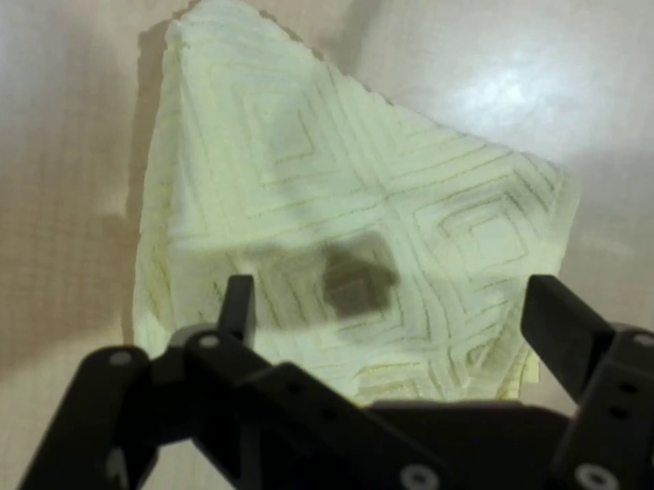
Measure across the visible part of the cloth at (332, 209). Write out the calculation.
Real span ≈ 21.8 cm
Edges: (148, 166), (559, 262)
Apparent span = √((559 - 148)² + (262 - 166)²) = 422 px
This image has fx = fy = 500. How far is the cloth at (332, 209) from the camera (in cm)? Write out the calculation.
Distance from the camera = focal length · real span / apparent span = 500 · 21.8 / 422 = 25.8 cm
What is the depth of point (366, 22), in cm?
25.5
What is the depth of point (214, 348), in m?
0.11
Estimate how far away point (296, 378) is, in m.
0.10
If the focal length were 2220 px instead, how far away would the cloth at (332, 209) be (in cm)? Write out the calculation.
Distance from the camera = focal length · real span / apparent span = 2220 · 21.8 / 422 = 114.7 cm
